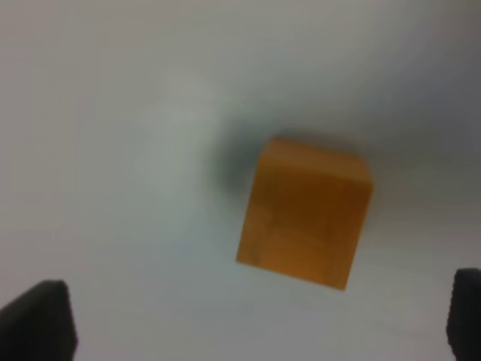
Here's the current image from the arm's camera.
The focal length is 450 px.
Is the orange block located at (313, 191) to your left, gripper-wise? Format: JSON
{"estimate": false}
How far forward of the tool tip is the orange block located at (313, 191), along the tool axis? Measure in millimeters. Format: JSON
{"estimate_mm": 37}
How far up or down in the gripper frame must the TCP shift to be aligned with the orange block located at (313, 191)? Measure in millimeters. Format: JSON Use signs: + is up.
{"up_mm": 15}
